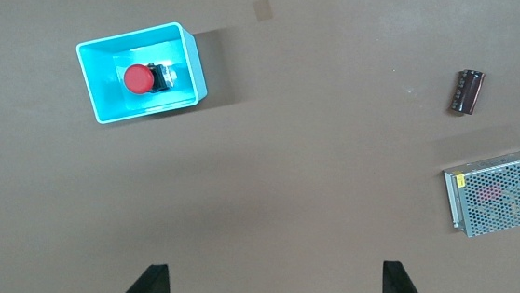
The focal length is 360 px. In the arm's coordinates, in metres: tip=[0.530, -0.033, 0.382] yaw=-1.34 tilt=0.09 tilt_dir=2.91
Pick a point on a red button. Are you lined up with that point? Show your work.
Red button: at (137, 75)
Going straight down, the gripper lands at: (304, 131)
Offset right in the picture ≈ -0.213 m
Offset up in the picture ≈ 0.091 m
Picture right, in the arm's axes = (cos(yaw), sin(yaw)) = (cos(-1.34), sin(-1.34)) = (0.229, -0.973)
Picture up, in the arm's axes = (-sin(yaw), cos(yaw)) = (0.973, 0.229)
Move = offset right × picture right + offset up × picture up = -0.213 × (0.229, -0.973) + 0.091 × (0.973, 0.229) = (0.040, 0.228) m
Target = tip + move = (0.530, -0.033) + (0.040, 0.228) = (0.570, 0.195) m
Length of the move = √(0.040² + 0.228²) = 0.231 m
Lined up (within 0.02 m)? 0.231 ≥ 0.02, so no
